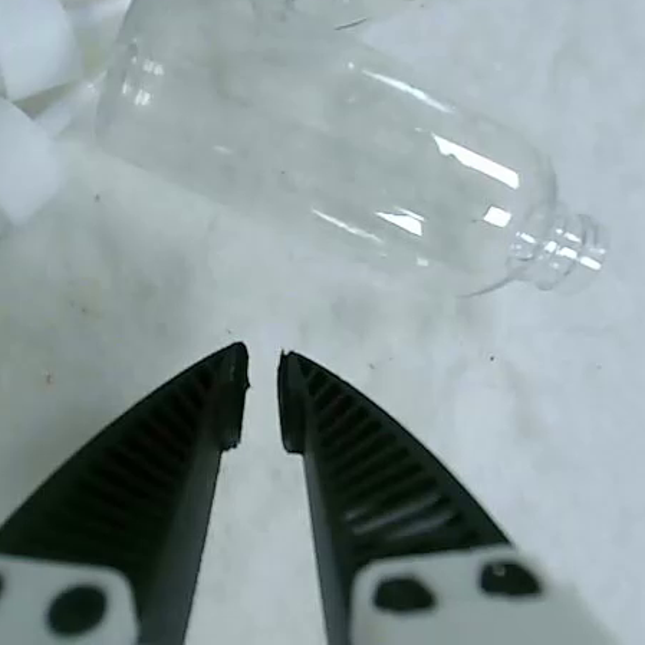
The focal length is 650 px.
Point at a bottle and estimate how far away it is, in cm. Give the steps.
Location: (259, 107)
Endpoints: (120, 41), (599, 267)
Apparent size = sqrt((599 - 120)^2 + (267 - 41)^2) = 530 px
Physical size ≈ 14.9 cm
Depth = focal length * physical size / apparent size = 650 * 14.9 / 530 = 18.3 cm
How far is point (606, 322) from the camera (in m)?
0.196
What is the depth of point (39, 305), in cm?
15.4
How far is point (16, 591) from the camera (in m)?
0.073
